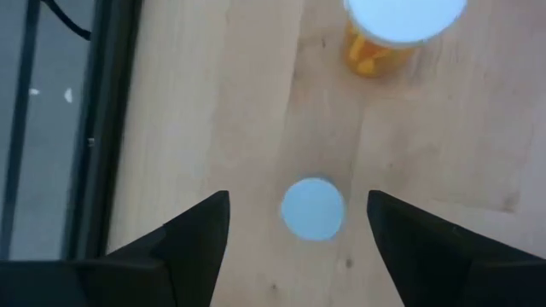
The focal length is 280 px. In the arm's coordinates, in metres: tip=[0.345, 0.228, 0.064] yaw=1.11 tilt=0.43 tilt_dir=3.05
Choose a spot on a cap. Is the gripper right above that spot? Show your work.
Cap: pixel (398, 22)
Going straight down, the gripper lands at: (302, 202)
Error right in the picture ≈ 0.039 m
Error up in the picture ≈ 0.071 m
Picture right, in the arm's axes = (cos(yaw), sin(yaw)) = (cos(1.11), sin(1.11)) = (0.445, 0.896)
Picture up, in the arm's axes = (-sin(yaw), cos(yaw)) = (-0.896, 0.445)
Move = error right × picture right + error up × picture up = 0.039 × (0.445, 0.896) + 0.071 × (-0.896, 0.445) = (-0.046, 0.067) m
New position = tip + move = (0.345, 0.228) + (-0.046, 0.067) = (0.299, 0.295) m
Distance to move = √((-0.046)² + 0.067²) = 0.081 m
Lined up (within 0.02 m)? 0.081 ≥ 0.02, so no
